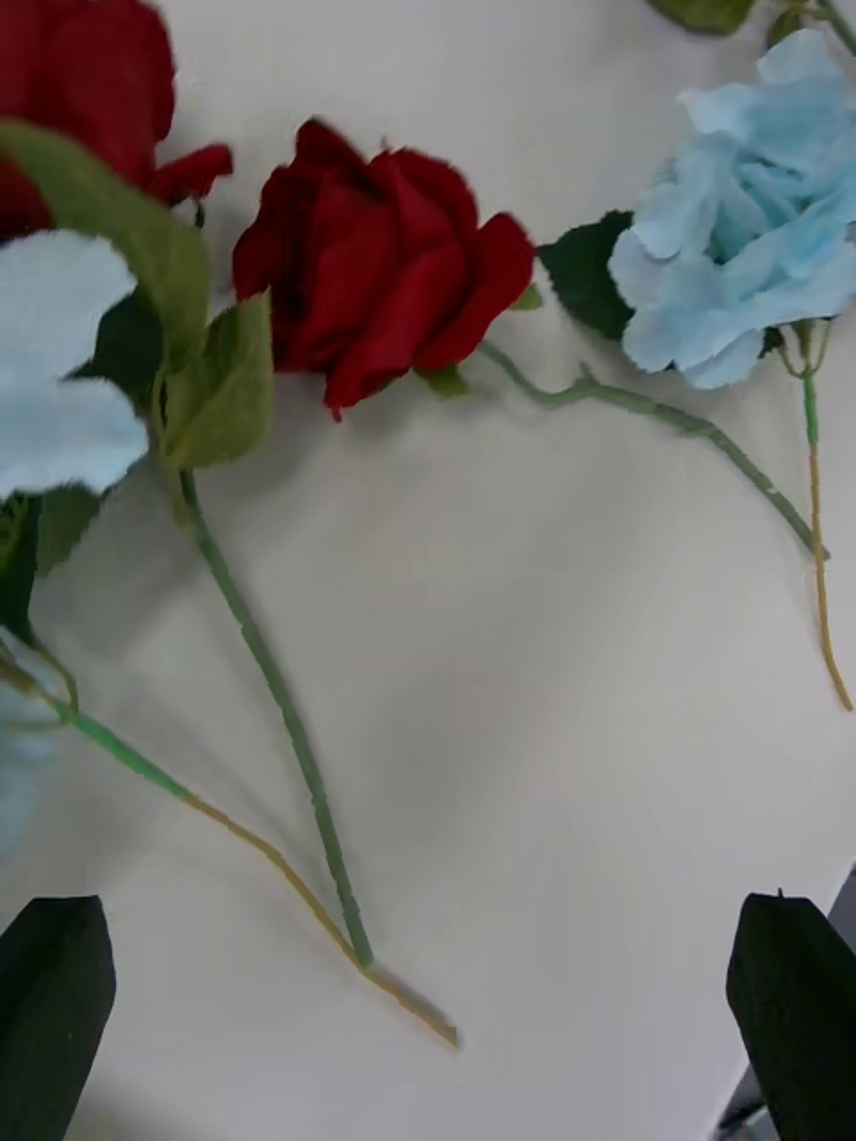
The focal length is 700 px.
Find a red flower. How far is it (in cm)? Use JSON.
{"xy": [382, 259], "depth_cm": 18.9}
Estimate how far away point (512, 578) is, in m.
0.280
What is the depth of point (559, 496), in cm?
28.8
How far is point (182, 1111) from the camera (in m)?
0.232
